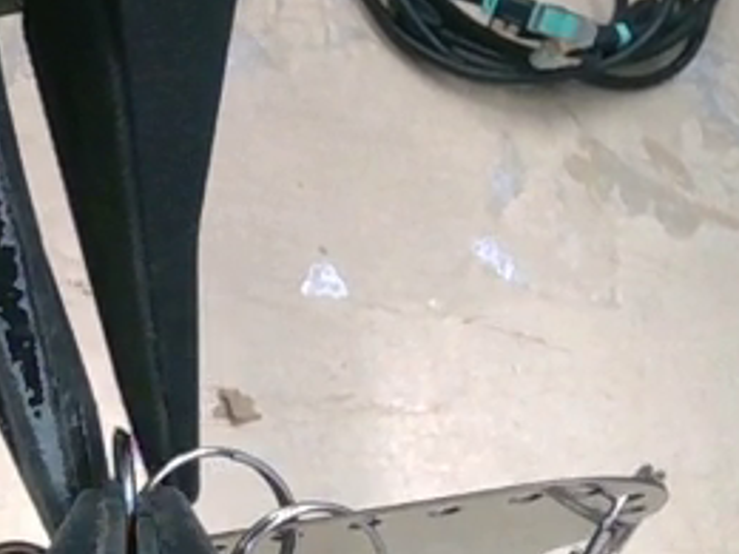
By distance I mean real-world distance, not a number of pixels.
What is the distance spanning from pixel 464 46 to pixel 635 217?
0.097 metres

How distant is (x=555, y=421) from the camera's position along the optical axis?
46.4 cm

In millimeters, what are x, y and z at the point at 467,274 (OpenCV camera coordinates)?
(35, -1, 486)

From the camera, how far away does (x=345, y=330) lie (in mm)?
459

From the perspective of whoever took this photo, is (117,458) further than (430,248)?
No

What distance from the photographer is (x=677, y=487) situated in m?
0.463

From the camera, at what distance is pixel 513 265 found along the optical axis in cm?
49.3

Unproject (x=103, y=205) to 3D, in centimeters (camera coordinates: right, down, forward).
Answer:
(-3.1, -0.8, 14.1)

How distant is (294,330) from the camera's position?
453mm

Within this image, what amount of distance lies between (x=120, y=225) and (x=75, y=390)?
0.073 feet

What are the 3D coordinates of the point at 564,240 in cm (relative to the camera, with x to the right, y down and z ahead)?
(7.4, -1.5, 50.6)

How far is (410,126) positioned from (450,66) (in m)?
0.031

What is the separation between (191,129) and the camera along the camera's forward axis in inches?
5.38

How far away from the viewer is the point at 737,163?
54.9cm

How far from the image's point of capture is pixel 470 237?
49.4 cm

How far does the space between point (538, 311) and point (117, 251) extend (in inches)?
14.00

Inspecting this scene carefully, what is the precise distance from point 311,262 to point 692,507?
15.9 cm

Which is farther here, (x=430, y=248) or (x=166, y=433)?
(x=430, y=248)

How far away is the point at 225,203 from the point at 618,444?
16.8 centimetres

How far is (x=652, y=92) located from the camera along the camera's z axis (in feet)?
1.832
